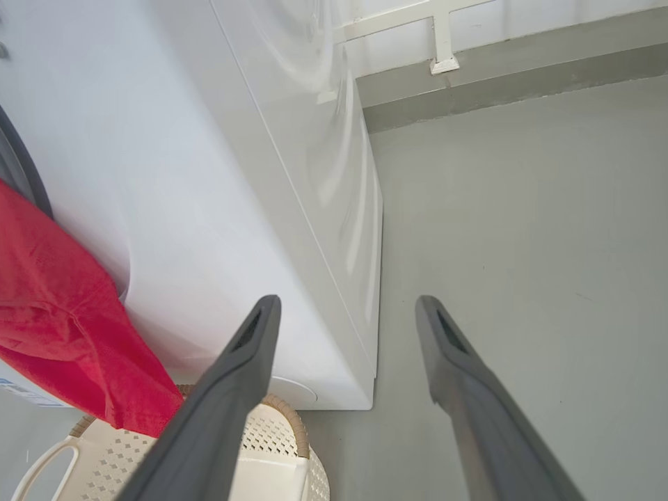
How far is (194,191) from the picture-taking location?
0.643 ft

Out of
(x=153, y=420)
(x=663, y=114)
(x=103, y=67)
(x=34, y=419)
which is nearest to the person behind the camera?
(x=103, y=67)

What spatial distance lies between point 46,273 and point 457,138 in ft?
2.784

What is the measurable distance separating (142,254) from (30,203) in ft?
0.287

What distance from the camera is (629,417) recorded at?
1.129ft

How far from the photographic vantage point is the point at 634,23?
2.941 feet

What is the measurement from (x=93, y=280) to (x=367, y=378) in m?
0.293

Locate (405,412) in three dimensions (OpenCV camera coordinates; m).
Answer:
(0.090, 0.207, 0.418)

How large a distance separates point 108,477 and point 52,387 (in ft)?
0.552

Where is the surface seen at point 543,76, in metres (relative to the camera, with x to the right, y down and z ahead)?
(0.518, -0.432, 0.863)

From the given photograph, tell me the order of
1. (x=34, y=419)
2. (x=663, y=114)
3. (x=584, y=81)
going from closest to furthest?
(x=34, y=419), (x=663, y=114), (x=584, y=81)

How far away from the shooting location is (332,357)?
31.6 centimetres

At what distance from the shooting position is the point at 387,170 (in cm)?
84.4

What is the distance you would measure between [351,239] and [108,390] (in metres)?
0.280

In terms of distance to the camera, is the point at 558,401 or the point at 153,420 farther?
the point at 558,401

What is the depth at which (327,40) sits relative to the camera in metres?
0.427

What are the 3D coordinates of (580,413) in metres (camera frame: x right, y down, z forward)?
(0.277, 0.183, 0.362)

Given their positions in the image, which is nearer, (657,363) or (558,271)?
(657,363)

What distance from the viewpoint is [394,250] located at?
636 mm

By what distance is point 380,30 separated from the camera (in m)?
0.968

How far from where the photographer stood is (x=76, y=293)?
25.3 centimetres

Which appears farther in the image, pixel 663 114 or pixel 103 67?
pixel 663 114

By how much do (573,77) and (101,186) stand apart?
3.430ft
